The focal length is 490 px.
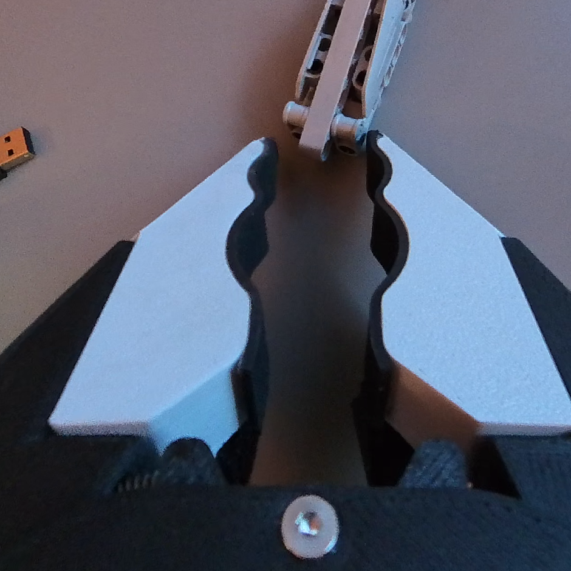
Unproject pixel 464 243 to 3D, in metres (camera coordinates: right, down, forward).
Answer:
(0.034, -0.008, 0.091)

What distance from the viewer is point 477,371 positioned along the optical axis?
0.071 metres

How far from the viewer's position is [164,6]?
17.8 cm

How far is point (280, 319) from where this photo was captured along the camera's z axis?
0.500 feet

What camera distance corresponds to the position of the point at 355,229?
148 millimetres

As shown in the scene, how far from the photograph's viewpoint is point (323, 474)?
0.475 ft

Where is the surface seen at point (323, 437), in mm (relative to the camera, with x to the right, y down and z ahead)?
(11, 40, 146)

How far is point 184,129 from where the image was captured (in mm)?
169

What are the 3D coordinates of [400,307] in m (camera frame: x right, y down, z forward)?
(0.019, 0.003, 0.081)

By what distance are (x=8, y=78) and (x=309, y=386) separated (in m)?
0.170

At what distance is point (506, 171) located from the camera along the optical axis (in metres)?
0.136

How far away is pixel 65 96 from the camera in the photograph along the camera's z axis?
0.610 ft

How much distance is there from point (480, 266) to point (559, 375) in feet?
0.076

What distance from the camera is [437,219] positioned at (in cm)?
9.6
